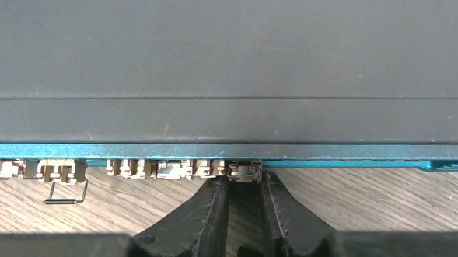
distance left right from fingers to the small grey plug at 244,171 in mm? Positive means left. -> -1
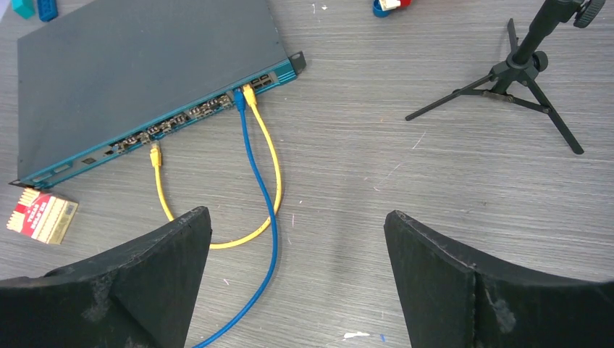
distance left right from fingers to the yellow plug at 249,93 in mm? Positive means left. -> +69
